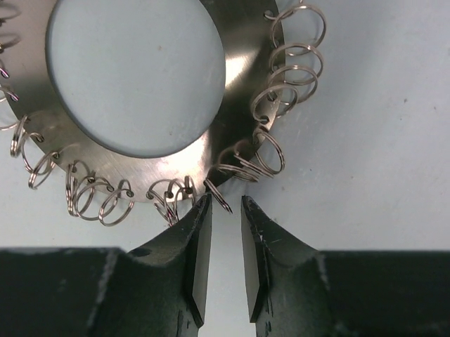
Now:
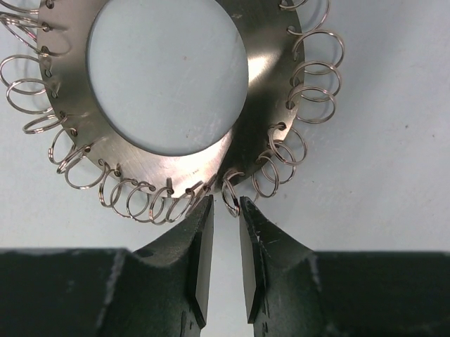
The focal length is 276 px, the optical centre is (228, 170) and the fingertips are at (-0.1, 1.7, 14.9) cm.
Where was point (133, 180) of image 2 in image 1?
[110, 187]
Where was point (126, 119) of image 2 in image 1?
[99, 121]
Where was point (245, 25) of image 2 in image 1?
[219, 12]
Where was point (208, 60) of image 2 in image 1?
[184, 49]
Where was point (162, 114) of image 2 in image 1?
[138, 112]
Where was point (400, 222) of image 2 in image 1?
[407, 205]
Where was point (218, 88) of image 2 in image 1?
[197, 79]
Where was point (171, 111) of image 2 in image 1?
[151, 108]
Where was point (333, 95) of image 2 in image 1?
[317, 75]
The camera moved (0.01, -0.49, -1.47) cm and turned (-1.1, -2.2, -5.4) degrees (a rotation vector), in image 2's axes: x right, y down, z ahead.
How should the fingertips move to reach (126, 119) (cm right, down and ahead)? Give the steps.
In image 1: (99, 121)
Lens distortion: small
With the camera's turn undone = (99, 121) rotated by (1.1, 2.2, 5.4) degrees = (117, 105)
Parallax in y = 105 - 119 = -14 px
Pixels from centre = 105 - 170 = -65 px
Depth = (focal length * move down - pixels from centre * move ahead) / parallax = (276 * (-0.49) - (-65) * (-1.47)) / (-14) = (-135.24 - 95.55) / (-14) = -230.79 / (-14) = 16.5 cm
Right of the camera = (x - centre x) * depth / focal length = (126 - 228) * 16.5 / 276 = -6.1 cm
Down from the camera = (y - centre y) * depth / focal length = (119 - 170) * 16.5 / 276 = -3.0 cm
Offset = (right, down, depth) - fingertips = (-6.1, -3.0, 16.5) - (-0.1, 1.7, 14.9) = (-6.0, -4.7, 1.6) cm
If I closed now, would that point be between the fingertips? no
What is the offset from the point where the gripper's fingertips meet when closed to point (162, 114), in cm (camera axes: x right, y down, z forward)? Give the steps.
In image 1: (138, 112)
Lens distortion: small
With the camera's turn undone = (138, 112) rotated by (1.1, 2.2, 5.4) degrees = (155, 99)
Parallax in y = 99 - 114 = -15 px
Pixels from centre = 99 - 170 = -71 px
Depth = (focal length * move down - pixels from centre * move ahead) / parallax = (276 * (-0.49) - (-71) * (-1.47)) / (-15) = (-135.24 - 104.37) / (-15) = -239.61 / (-15) = 16.0 cm
Right of the camera = (x - centre x) * depth / focal length = (162 - 228) * 16.0 / 276 = -3.8 cm
Down from the camera = (y - centre y) * depth / focal length = (114 - 170) * 16.0 / 276 = -3.2 cm
Offset = (right, down, depth) - fingertips = (-3.8, -3.2, 16.0) - (-0.1, 1.7, 14.9) = (-3.7, -4.9, 1.1) cm
If I closed now, would that point be between the fingertips? no
